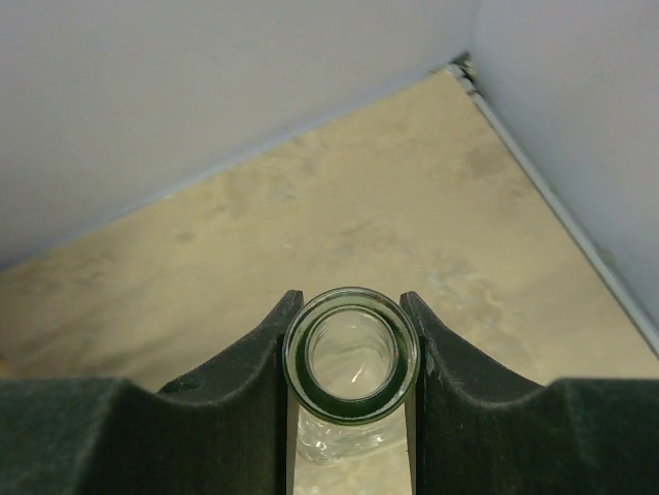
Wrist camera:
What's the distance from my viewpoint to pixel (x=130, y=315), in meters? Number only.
0.536
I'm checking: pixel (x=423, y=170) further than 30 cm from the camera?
yes
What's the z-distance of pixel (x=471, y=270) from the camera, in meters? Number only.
0.475
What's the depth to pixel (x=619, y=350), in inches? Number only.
16.3
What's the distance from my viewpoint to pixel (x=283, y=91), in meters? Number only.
0.537
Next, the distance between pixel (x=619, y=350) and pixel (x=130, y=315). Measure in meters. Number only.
0.530
